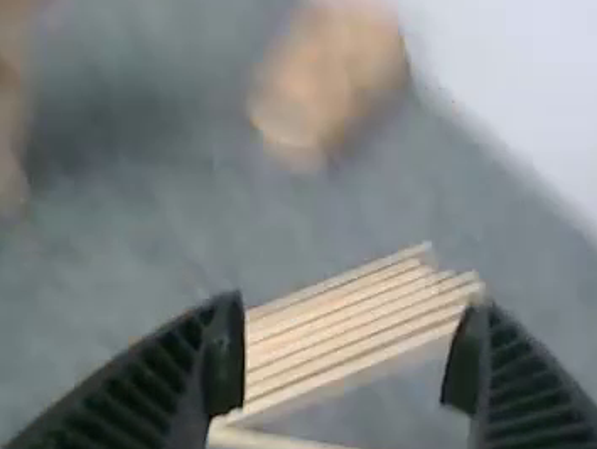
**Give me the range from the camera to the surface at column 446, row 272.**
About 0.477 m.

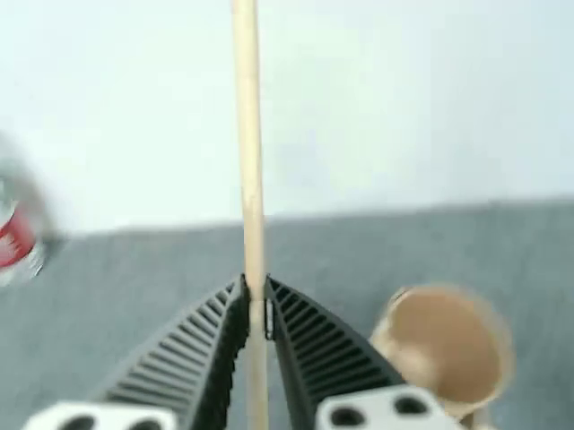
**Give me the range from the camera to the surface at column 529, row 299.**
About 0.465 m.

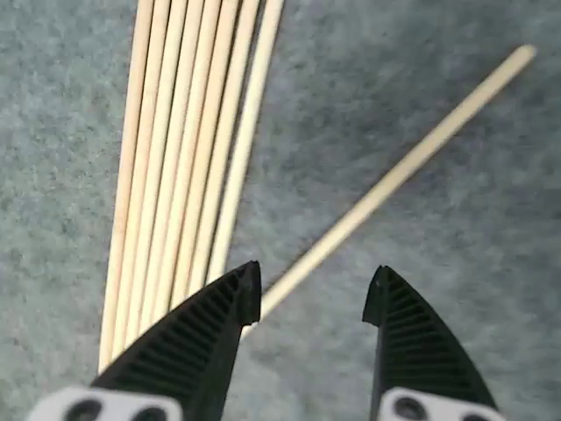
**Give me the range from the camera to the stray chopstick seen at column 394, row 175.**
About 0.152 m.

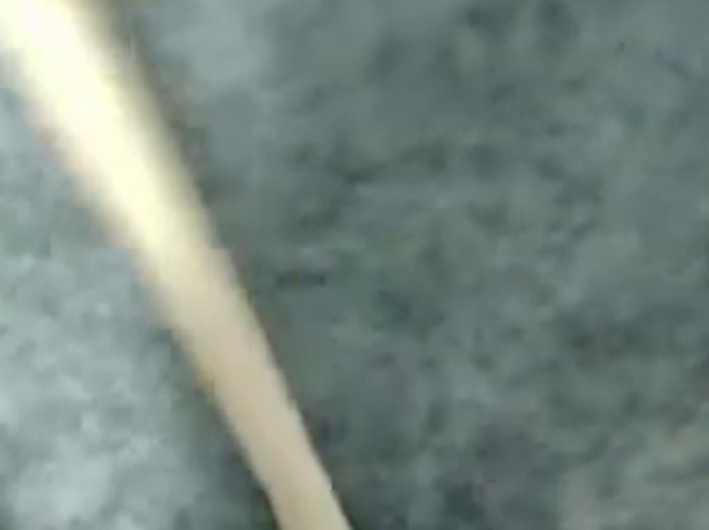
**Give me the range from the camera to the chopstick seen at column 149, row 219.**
About 0.110 m.

